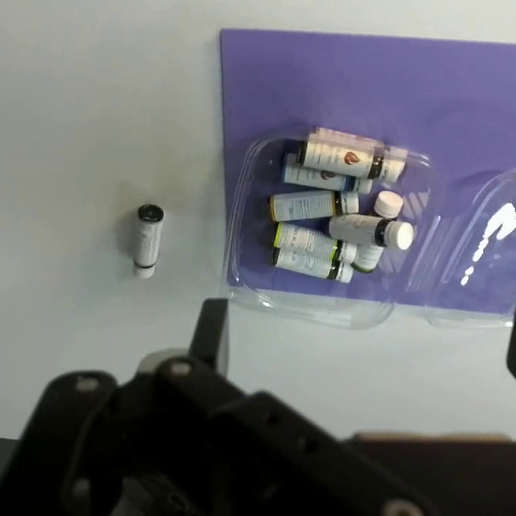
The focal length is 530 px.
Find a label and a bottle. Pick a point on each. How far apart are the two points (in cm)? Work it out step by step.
Label: pixel (304, 264), depth: about 49.2 cm
Bottle: pixel (304, 205), depth: about 45.2 cm
Difference across the image: about 5.1 cm
Depth difference = 49.2 - 45.2 = 4.0 cm
Total distance = sqrt(difference across the image^2 + depth difference^2) = sqrt(5.1^2 + 4.0^2) = 6.5 cm
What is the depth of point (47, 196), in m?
0.50
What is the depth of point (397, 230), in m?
0.42
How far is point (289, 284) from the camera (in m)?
0.54
